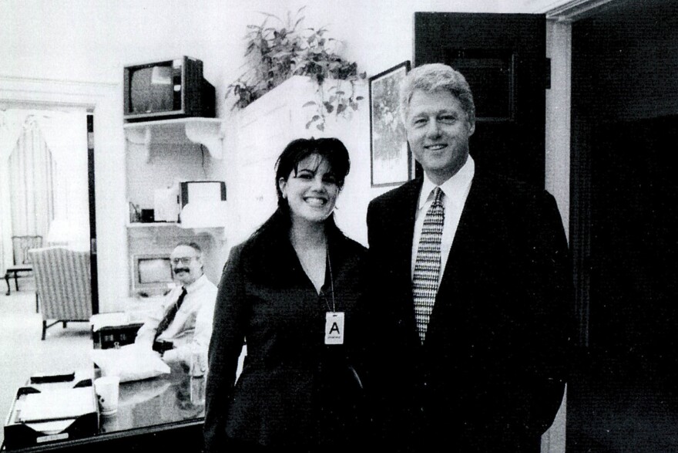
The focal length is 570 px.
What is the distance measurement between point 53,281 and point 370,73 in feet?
14.8

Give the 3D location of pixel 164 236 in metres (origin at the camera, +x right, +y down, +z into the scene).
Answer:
(-1.31, 0.08, 4.27)

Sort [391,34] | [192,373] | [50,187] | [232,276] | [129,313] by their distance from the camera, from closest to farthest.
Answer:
[232,276]
[192,373]
[391,34]
[129,313]
[50,187]

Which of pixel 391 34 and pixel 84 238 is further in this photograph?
pixel 84 238

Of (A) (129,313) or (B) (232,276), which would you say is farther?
(A) (129,313)

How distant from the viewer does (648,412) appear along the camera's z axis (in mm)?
3463

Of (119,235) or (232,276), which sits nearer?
(232,276)

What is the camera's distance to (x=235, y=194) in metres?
3.88

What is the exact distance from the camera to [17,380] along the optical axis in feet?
14.6

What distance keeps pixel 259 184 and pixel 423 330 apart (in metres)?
2.04

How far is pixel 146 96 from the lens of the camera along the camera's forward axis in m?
3.83

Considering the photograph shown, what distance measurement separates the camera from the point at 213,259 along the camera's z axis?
172 inches

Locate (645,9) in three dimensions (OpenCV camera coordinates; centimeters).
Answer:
(205, -145, 382)

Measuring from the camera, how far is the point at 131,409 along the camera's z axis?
1.93 metres

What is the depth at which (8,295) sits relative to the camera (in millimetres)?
8531

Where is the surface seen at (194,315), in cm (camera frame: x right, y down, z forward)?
(-79, 48, 311)

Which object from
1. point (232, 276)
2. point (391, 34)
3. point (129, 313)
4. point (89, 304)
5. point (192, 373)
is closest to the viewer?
point (232, 276)

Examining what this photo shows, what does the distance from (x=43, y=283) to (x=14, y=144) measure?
4556mm

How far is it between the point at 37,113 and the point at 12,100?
19.6 ft

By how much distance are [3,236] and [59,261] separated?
173 inches

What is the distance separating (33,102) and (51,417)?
2785 mm

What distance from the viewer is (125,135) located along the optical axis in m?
4.11

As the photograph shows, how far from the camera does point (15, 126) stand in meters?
9.24
